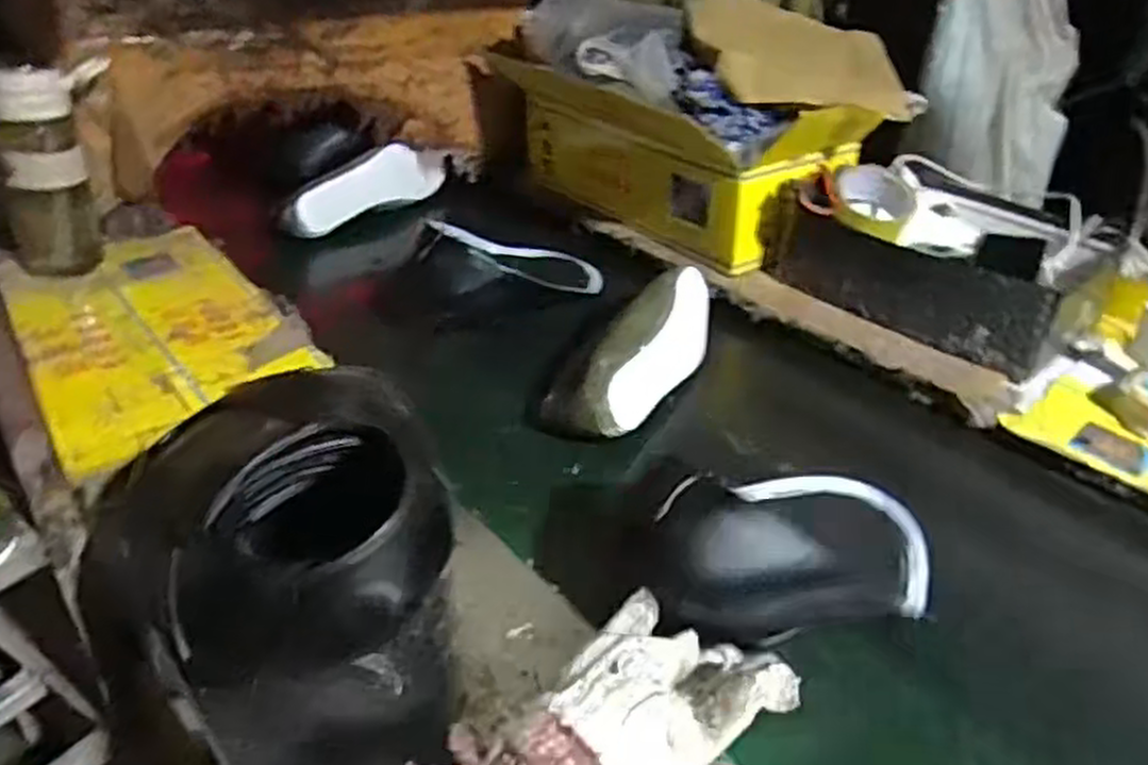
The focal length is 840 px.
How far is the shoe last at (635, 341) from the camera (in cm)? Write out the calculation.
Endpoints: (704, 276), (549, 431)
Real span ≈ 22.0 cm
Span in pixels = √((704 − 549)² + (431 − 276)²) = 219 px
Distance = focal length × real span / span in pixels = 840 × 22.0 / 219 = 84.4 cm
